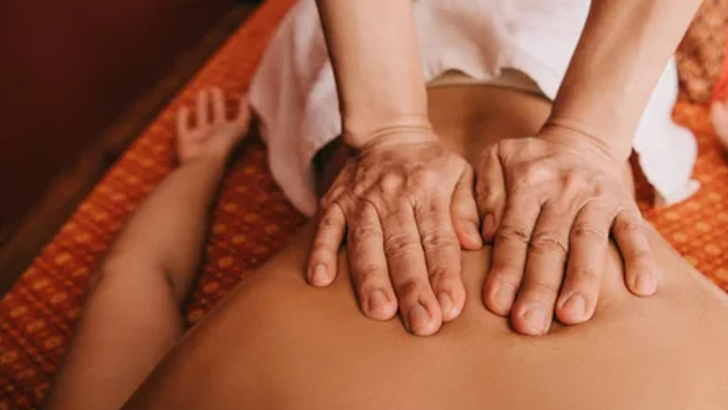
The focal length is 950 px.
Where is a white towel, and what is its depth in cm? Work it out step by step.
Location: (467, 38)
Opposite edges: (259, 70), (672, 63)
Apparent span = √((672 - 259)² + (70 - 63)²) = 413 px
Actual span ≈ 46.0 cm
Distance from the camera = focal length × actual span / apparent span = 950 × 46.0 / 413 = 105.8 cm
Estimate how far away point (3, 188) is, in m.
1.226
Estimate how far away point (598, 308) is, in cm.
66.3
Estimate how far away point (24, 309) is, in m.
0.973
